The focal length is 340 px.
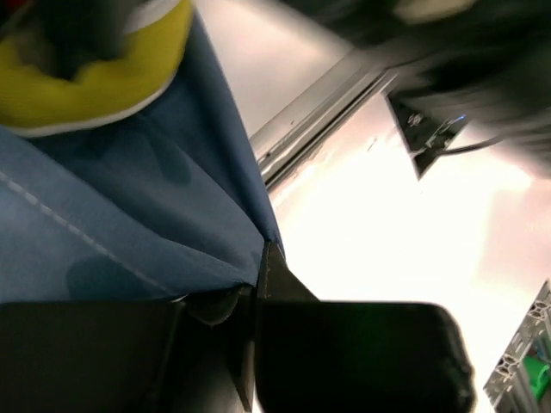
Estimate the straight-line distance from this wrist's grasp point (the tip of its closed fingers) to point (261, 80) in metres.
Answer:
0.161

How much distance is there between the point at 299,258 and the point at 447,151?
0.791 feet

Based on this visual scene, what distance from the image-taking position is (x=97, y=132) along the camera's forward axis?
0.645ft

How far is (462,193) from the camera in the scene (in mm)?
432

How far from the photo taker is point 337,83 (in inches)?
11.80

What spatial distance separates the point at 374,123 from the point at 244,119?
13.8cm

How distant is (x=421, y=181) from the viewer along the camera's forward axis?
0.382m

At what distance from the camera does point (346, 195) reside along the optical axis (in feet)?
1.039

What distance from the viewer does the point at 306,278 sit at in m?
0.305

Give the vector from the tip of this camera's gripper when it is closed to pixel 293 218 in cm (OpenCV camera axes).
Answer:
(2.3, -0.8, 13.9)

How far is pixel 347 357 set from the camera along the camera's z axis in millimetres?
31

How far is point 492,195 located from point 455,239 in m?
0.100

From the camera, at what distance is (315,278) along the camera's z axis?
31.1cm

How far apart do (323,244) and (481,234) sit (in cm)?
29.6

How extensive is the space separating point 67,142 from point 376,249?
11.41 inches

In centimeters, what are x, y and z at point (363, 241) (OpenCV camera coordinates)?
(9.1, 3.4, 34.0)

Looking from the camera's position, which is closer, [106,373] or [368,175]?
[106,373]

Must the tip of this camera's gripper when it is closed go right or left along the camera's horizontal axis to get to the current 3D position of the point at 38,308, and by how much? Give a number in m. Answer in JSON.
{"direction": "left", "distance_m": 0.018}

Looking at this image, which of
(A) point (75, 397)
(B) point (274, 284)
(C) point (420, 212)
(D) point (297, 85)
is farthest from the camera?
(C) point (420, 212)

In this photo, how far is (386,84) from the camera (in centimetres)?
32.7

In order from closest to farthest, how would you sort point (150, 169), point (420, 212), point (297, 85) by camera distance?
point (150, 169), point (297, 85), point (420, 212)

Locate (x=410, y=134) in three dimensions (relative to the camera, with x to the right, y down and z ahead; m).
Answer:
(0.144, -0.077, 0.353)

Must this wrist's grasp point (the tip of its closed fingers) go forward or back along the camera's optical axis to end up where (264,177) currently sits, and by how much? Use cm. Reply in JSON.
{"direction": "forward", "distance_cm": 12.6}

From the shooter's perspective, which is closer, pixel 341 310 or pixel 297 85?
pixel 341 310

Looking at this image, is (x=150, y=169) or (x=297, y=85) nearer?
(x=150, y=169)

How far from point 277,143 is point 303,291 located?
8.02 inches

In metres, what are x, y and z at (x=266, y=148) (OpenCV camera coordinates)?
(-0.006, -0.048, 0.273)
